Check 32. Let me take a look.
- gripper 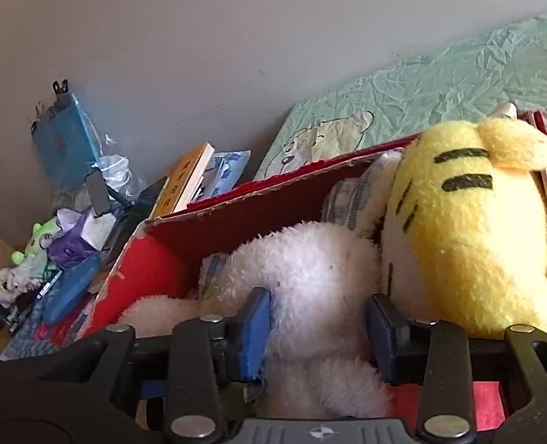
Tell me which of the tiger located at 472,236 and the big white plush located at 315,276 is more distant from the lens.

Farther: the big white plush

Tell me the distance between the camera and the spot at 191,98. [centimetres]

That's 76.5cm.

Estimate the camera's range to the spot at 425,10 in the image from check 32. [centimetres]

I'd estimate 51.9cm.

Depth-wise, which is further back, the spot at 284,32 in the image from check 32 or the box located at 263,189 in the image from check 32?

Probably the spot at 284,32 in the image from check 32.

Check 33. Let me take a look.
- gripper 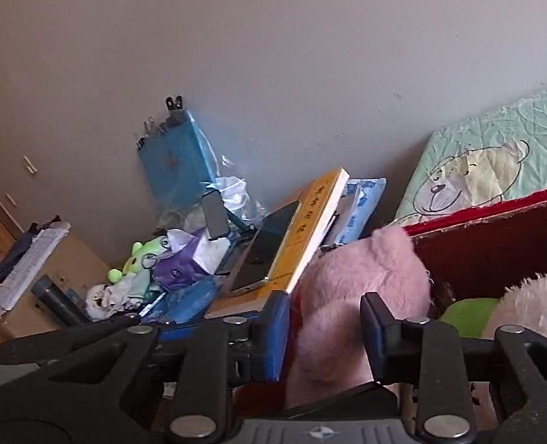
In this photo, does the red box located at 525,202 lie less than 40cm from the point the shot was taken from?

yes

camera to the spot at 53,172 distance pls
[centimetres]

143.9cm from the camera.

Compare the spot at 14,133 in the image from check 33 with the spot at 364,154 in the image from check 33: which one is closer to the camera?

Should be the spot at 364,154 in the image from check 33.

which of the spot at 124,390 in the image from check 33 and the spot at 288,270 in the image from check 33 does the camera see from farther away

The spot at 288,270 in the image from check 33, I'd say.

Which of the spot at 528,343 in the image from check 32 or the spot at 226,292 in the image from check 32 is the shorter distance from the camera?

The spot at 528,343 in the image from check 32, it seems.

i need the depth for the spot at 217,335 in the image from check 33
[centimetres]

9.2cm from the camera.

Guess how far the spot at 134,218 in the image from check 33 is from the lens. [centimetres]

The spot at 134,218 in the image from check 33 sits about 130.9cm away.

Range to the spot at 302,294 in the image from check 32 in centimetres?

Roughly 14.9cm from the viewpoint.

